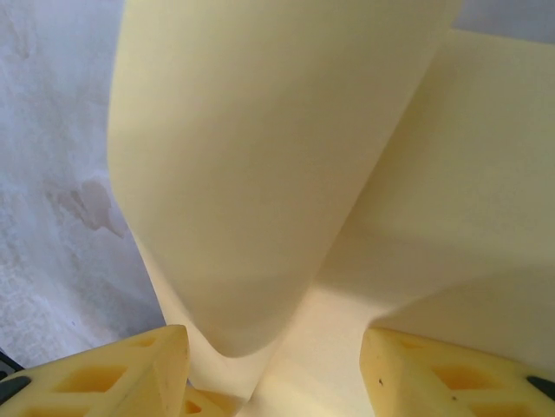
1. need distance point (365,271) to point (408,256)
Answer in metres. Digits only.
0.012
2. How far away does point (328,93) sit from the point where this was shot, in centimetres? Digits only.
7.4
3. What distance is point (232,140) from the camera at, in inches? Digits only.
3.7
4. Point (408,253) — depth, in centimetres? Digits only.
7.5
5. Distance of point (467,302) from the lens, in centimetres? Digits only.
7.1
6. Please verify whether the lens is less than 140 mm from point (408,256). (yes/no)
yes
